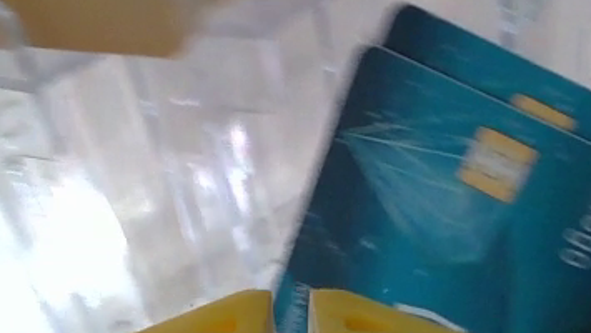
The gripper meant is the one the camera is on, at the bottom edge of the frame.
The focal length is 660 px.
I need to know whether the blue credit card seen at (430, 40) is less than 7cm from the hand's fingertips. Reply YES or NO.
YES
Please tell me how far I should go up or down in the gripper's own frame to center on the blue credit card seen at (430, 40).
3.1cm up
